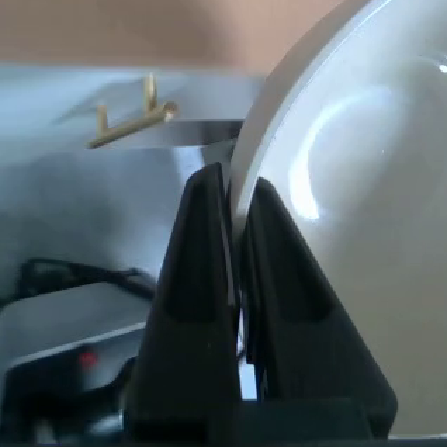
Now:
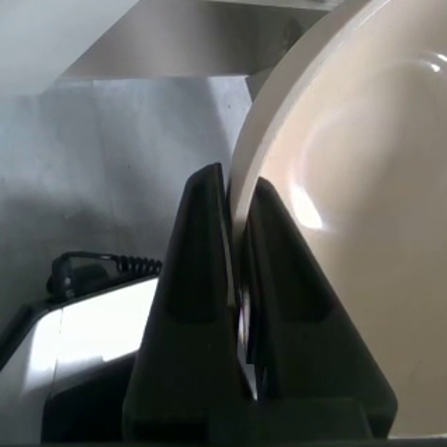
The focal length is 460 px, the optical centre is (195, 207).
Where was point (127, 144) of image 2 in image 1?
[96, 195]
